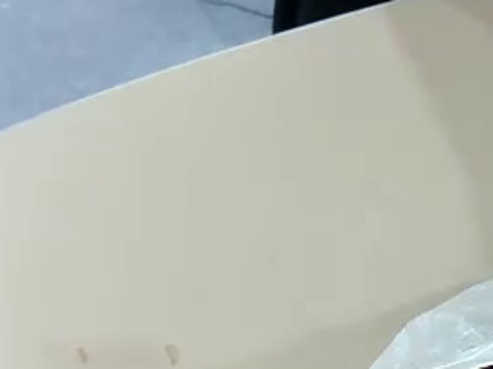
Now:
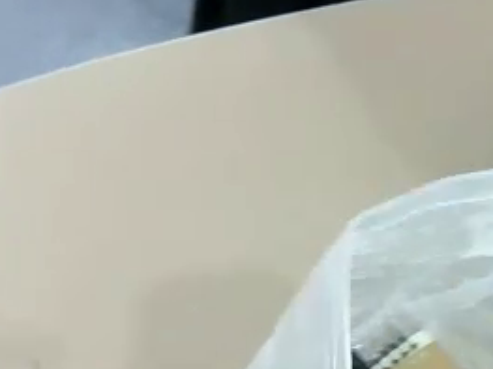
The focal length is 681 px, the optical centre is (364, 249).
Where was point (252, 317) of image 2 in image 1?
[370, 299]
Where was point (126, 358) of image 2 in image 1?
[247, 343]
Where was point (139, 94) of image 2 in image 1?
[247, 86]
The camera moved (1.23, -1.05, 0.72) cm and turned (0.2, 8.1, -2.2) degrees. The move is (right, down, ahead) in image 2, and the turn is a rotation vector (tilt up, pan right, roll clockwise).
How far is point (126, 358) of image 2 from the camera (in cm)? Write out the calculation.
In image 1: (247, 343)
Lens distortion: too large to triangulate
Estimated depth ≈ 40.2 cm
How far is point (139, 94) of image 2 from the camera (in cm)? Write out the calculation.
In image 1: (247, 86)
Lens distortion: too large to triangulate
Estimated depth ≈ 43.9 cm
